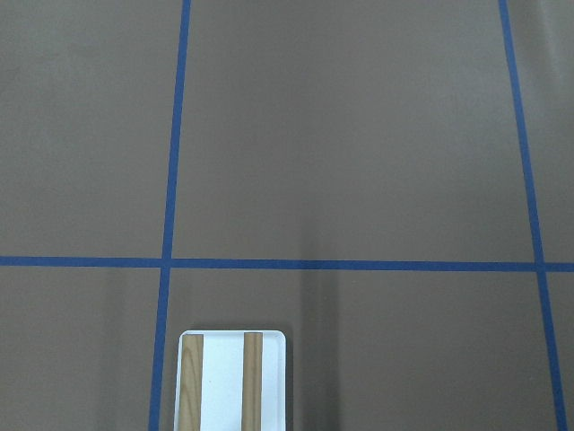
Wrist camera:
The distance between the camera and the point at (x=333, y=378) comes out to 41.4 centimeters.
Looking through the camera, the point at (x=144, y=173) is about 46.0 centimeters away.
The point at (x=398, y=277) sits 43.9 centimeters from the camera.
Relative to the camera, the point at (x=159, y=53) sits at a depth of 49.6 centimeters.
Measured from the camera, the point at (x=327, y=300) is 43.2 centimeters away.
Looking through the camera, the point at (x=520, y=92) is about 49.4 centimeters away.
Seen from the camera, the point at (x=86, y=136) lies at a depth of 46.9 centimeters.
